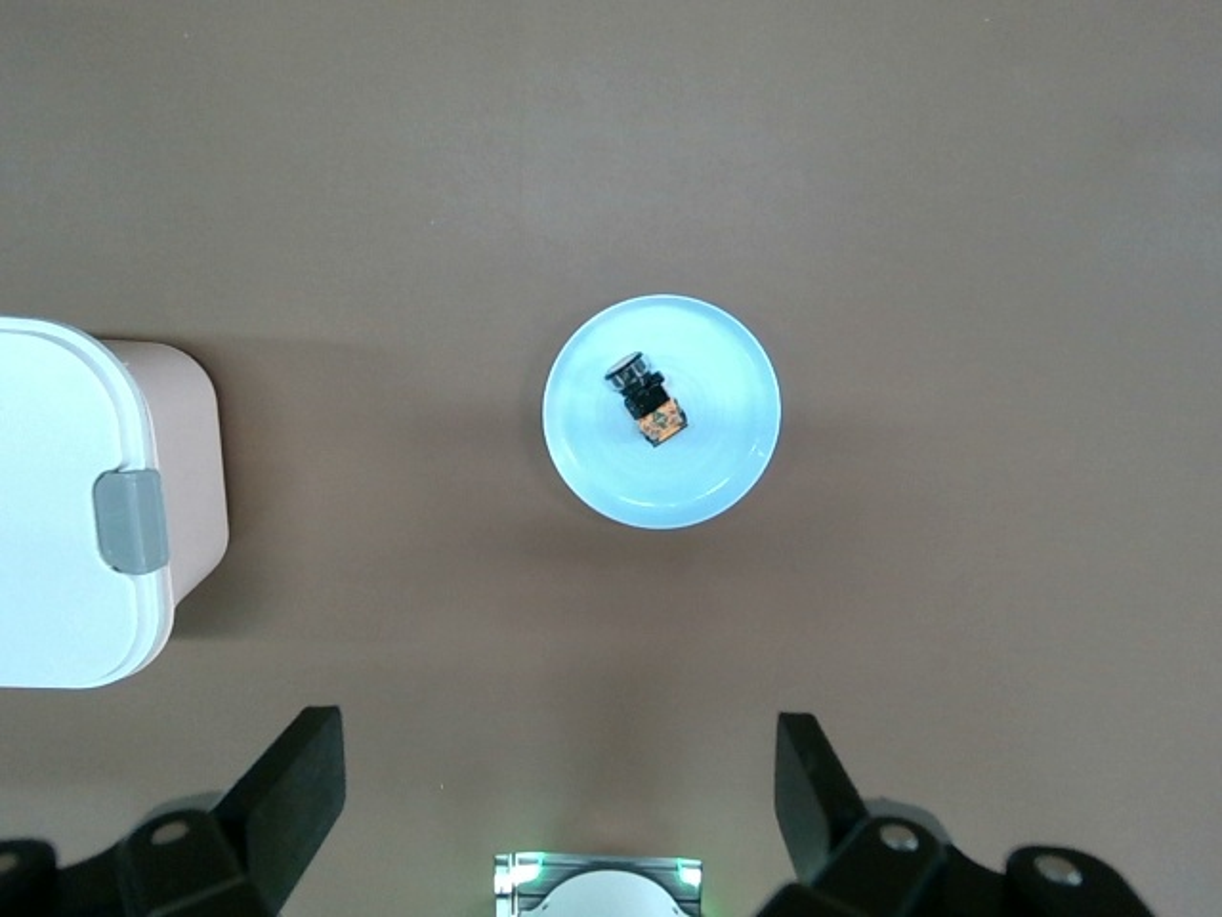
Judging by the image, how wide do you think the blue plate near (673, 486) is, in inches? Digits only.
7.3

